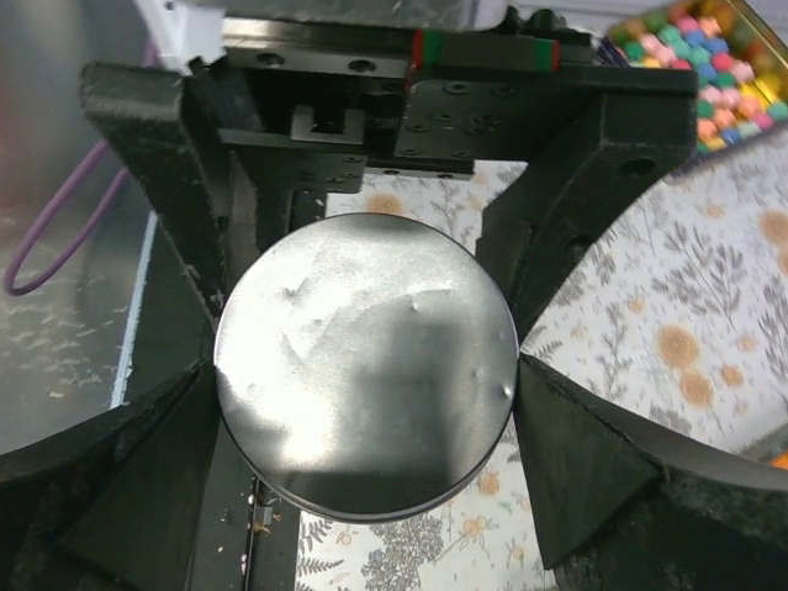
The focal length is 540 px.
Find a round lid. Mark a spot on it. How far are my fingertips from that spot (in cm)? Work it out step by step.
Where the fingertips would meet: at (364, 366), depth: about 14.9 cm
Round lid: at (368, 344), depth: about 14.2 cm
Ahead = object depth - fingertip depth = 14.2 - 14.9 = -0.7 cm
Right of the fingertips: about 0.1 cm
Down from the fingertips: about -0.7 cm
Total distance = sqrt(ahead^2 + right^2 + down^2) = sqrt((-0.7)^2 + 0.1^2 + (-0.7)^2) = 1.0 cm
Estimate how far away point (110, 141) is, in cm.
11.4
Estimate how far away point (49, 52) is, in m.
0.566
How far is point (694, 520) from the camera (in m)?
0.063
